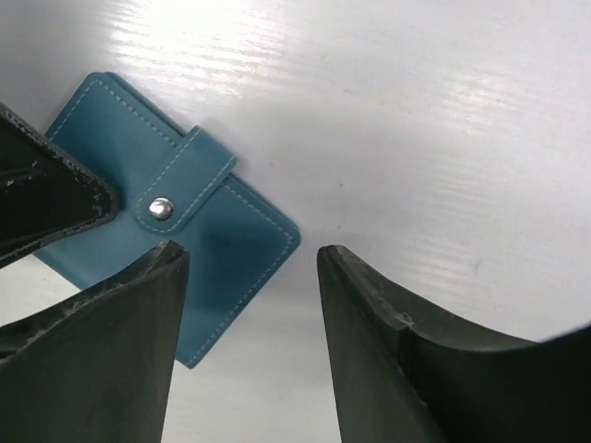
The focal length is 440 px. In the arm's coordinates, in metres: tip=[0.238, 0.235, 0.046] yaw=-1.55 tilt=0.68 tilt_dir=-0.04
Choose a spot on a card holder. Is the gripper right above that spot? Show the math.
Card holder: at (189, 205)
Where the gripper would land: (249, 224)
Offset right in the image ≈ -0.025 m
Offset up in the image ≈ 0.010 m
Image right, in the arm's axes = (cos(yaw), sin(yaw)) = (cos(-1.55), sin(-1.55)) = (0.021, -1.000)
Image up, in the arm's axes = (-sin(yaw), cos(yaw)) = (1.000, 0.021)
Move = offset right * image right + offset up * image up = -0.025 * (0.021, -1.000) + 0.010 * (1.000, 0.021) = (0.009, 0.025) m
Target = tip + move = (0.238, 0.235) + (0.009, 0.025) = (0.247, 0.260) m
Length of the move = sqrt(0.009^2 + 0.025^2) = 0.027 m
Lined up (within 0.02 m)? 0.027 >= 0.02, so no
